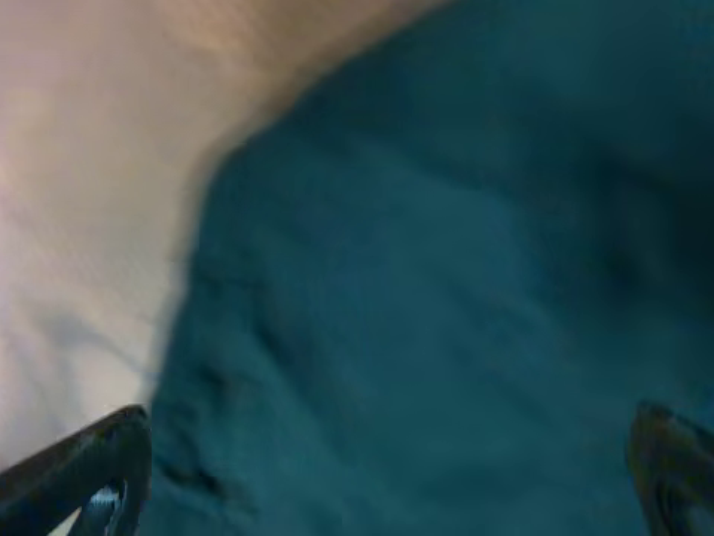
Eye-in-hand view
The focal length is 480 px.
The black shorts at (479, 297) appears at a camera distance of 0.254 m.
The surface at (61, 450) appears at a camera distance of 0.077 m.
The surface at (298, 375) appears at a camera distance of 0.282 m.
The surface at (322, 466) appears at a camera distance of 0.276 m.
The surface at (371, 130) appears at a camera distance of 0.276 m.
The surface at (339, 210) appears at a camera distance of 0.280 m.
